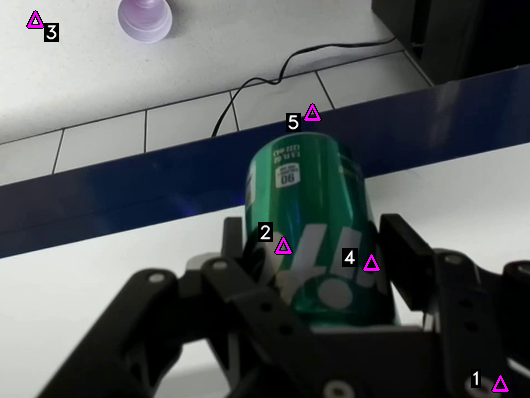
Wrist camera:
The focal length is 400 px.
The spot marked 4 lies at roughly 6 inches from the camera.
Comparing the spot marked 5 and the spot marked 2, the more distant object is the spot marked 5.
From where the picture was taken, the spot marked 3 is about 30 inches away.
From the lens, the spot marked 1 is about 3 inches away.
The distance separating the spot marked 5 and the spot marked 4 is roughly 30 inches.
